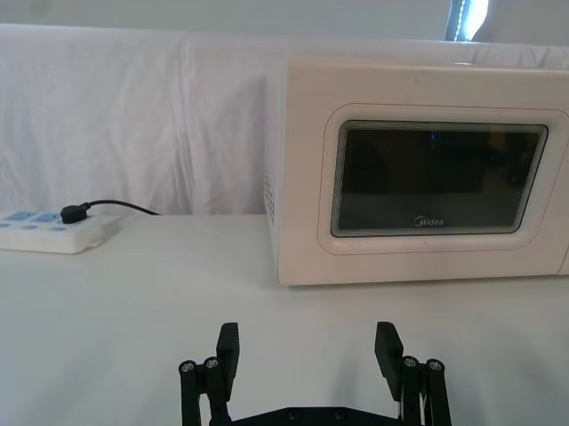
Using depth, how far is the spot at (337, 276) from the spot at (308, 344), in cm? Roughly is fine.
Answer: 10 cm
Camera-to-spot at (260, 164) range, in cm? Roughly is fine.
Answer: 68 cm
is the power strip at pixel (49, 231) more distant from the lens than the spot at (479, 216)
True or false?
Answer: true
depth from camera for the spot at (141, 97)
(in cm) Roughly is fine.
Answer: 61 cm
Estimate how far from the lens the spot at (337, 276) is. (in cm) Roughly is fine.
Answer: 40 cm
Depth estimate for the spot at (236, 154), please. (in cm) Roughly is fine.
Answer: 66 cm
Which of the spot at (266, 288) and the spot at (308, 344) is at the greater distance from the camera?
Answer: the spot at (266, 288)
